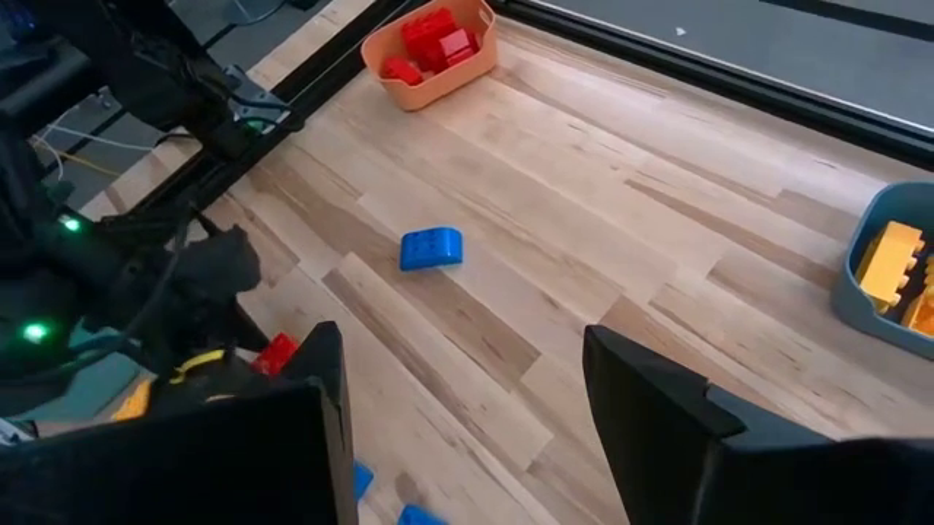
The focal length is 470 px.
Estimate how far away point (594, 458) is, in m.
0.35
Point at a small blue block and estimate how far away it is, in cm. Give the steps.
Position in the image: (432, 247)
Edge pixels: (400, 253), (461, 243)
Size in the image = sqrt((461 - 400)^2 + (253 - 243)^2) = 62 px
True size: about 6.0 cm
Depth = focal length * true size / size in the image = 470 * 6.0 / 62 = 45.5 cm
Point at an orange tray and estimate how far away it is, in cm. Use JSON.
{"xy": [410, 101], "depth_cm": 56.3}
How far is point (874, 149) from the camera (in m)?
0.41
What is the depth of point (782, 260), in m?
0.38
